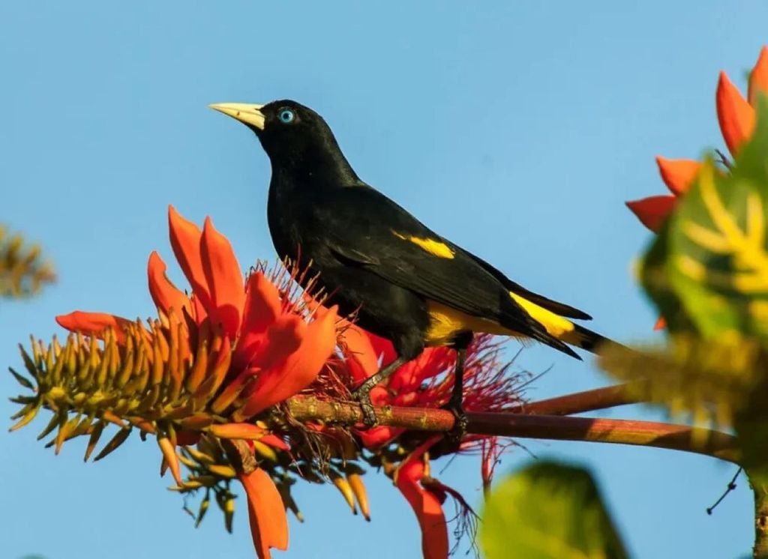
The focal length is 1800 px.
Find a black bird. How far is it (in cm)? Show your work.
Location: (388, 254)
Opposite edges: (214, 106), (579, 358)
Size in pixels = √((579 − 214)² + (358 − 106)²) = 444 px
Actual size ≈ 23.5 cm
Depth = focal length × actual size ÷ size in pixels = 1800 × 23.5 ÷ 444 = 95.3 cm
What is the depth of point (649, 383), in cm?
35.2
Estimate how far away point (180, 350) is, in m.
0.536
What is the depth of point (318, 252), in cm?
94.1
